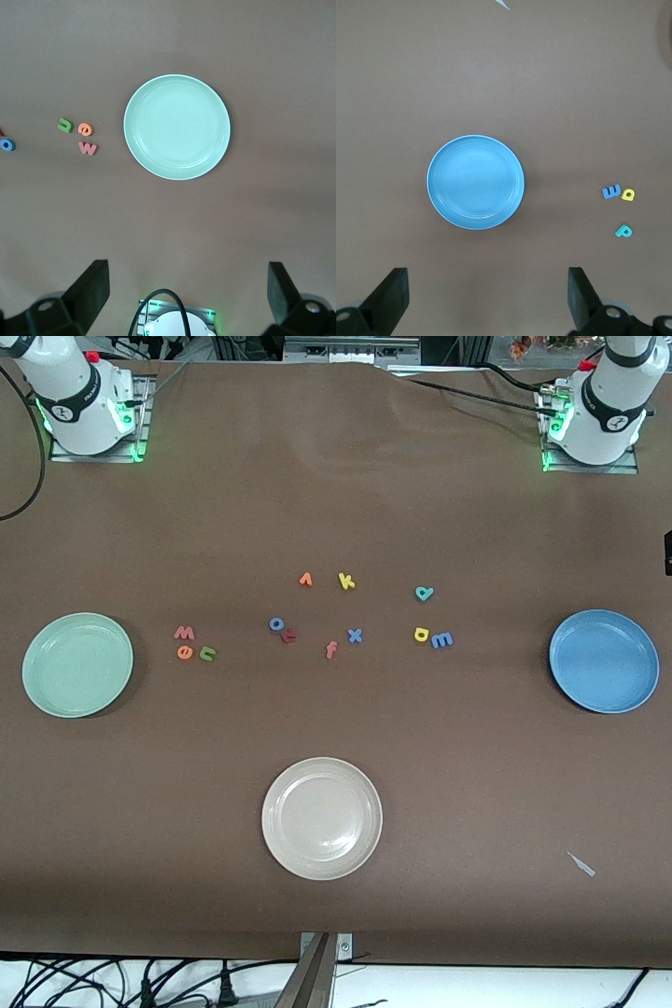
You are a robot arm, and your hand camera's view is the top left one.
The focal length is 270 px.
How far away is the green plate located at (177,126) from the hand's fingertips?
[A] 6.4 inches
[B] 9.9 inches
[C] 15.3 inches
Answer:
C
